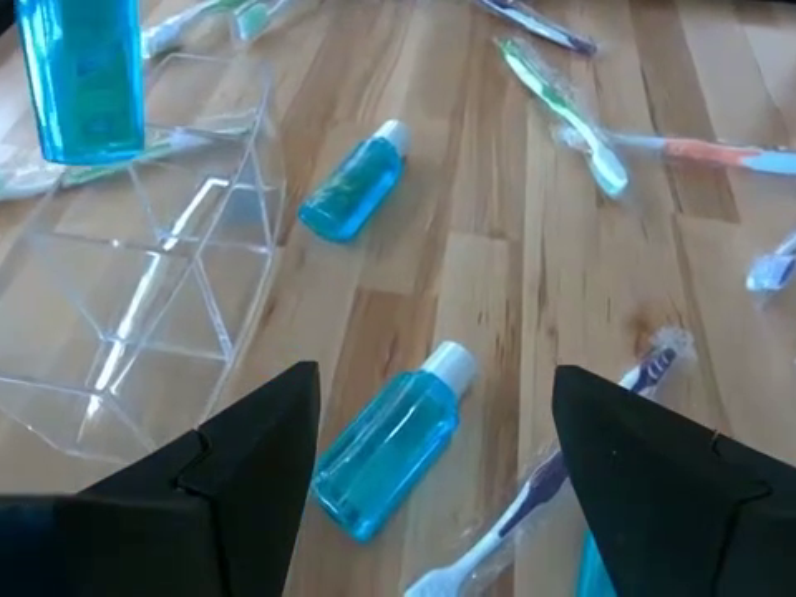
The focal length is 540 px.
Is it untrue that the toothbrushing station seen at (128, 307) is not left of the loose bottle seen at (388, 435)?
Yes.
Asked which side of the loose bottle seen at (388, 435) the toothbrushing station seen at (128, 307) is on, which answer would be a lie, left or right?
Right.
